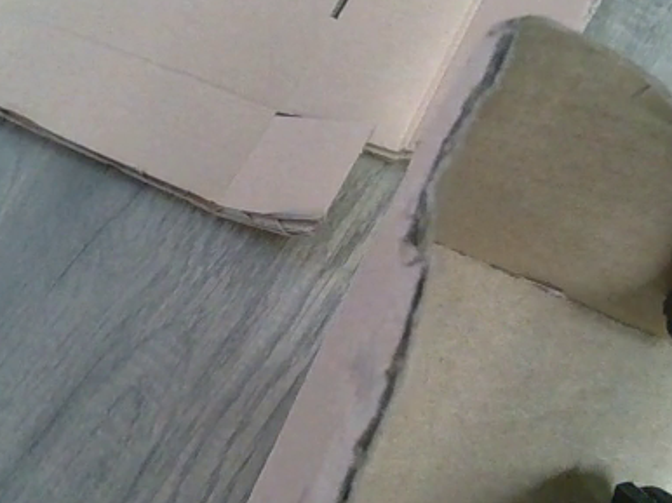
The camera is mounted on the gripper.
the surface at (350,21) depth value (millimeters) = 355
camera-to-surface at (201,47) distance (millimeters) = 358
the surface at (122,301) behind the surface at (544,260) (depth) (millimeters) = 220
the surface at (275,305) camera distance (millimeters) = 308
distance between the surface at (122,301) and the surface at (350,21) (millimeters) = 182
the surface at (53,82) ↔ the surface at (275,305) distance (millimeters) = 172
